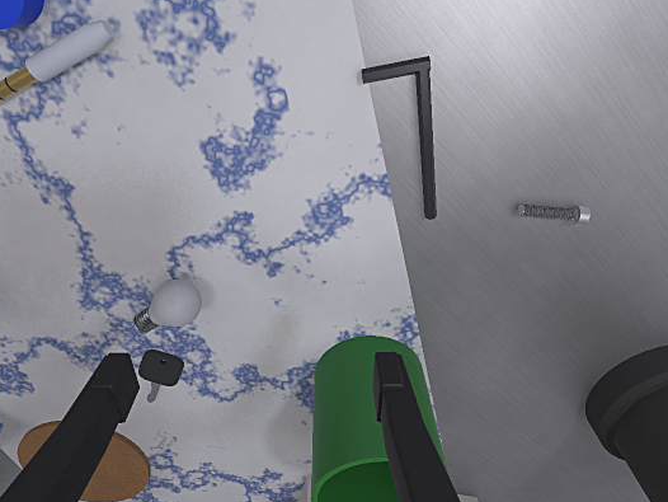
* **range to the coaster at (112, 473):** 32.3cm
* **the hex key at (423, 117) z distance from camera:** 19.3cm
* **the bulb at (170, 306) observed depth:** 22.0cm
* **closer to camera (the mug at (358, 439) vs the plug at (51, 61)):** The plug
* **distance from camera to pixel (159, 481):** 33.5cm
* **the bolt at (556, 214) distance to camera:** 21.6cm
